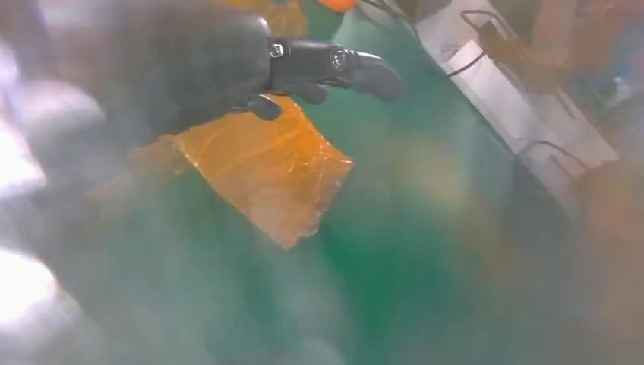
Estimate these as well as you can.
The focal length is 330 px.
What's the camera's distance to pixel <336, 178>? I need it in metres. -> 0.293 metres
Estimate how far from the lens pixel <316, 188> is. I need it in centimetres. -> 28.0 centimetres
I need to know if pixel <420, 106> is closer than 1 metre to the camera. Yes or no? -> yes
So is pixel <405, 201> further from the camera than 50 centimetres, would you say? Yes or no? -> no
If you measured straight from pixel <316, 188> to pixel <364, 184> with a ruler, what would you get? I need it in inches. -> 2.4 inches
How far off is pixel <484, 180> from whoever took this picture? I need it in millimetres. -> 444 millimetres
